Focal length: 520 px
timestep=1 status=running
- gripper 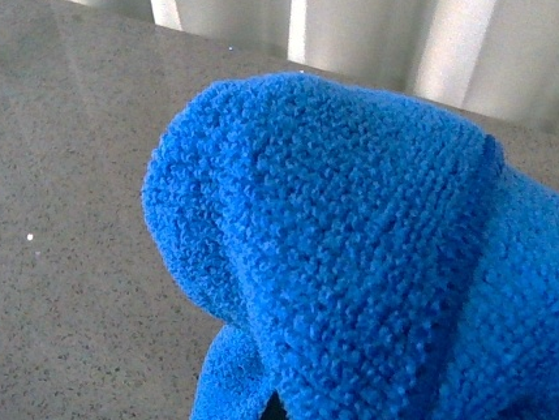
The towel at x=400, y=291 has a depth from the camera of 0.060 metres.
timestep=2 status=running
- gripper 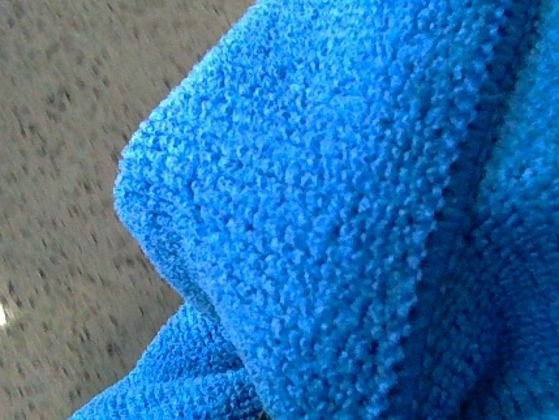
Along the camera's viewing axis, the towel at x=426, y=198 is 0.059 metres out.
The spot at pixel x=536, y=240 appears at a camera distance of 0.063 metres.
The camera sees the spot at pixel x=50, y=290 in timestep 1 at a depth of 0.363 metres.
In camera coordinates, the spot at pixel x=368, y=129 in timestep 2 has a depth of 0.061 metres.
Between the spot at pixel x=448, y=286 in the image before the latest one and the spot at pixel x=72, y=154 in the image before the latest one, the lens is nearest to the spot at pixel x=448, y=286 in the image before the latest one.
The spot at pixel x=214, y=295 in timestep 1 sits 0.078 metres from the camera.
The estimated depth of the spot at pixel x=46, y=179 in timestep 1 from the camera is 0.432 metres.
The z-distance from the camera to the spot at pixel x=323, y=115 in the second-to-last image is 0.072 metres.
